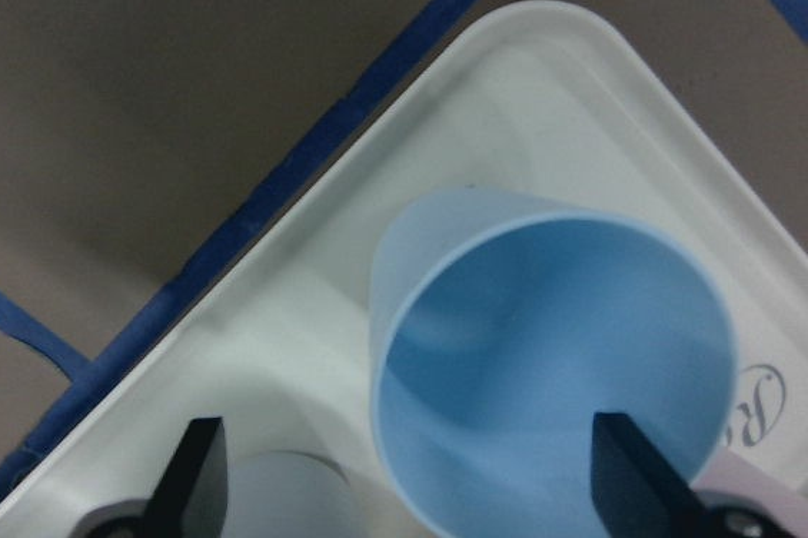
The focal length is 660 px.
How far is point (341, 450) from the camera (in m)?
0.224
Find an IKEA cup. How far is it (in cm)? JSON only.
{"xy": [529, 315], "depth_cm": 21.1}
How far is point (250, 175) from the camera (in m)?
0.205
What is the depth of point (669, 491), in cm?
11.5
